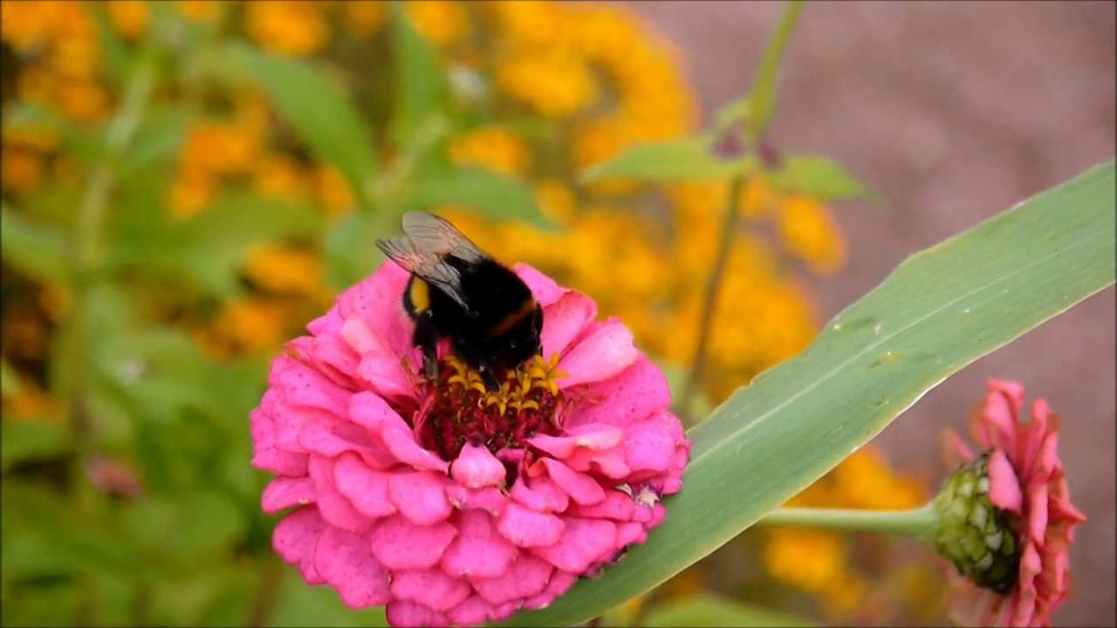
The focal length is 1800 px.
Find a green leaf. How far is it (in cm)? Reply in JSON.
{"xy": [670, 162], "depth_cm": 27.3}
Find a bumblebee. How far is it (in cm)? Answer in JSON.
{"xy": [463, 298], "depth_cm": 19.6}
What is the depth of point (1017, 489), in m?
0.204
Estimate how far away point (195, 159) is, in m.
0.378
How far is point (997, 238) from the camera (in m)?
0.216
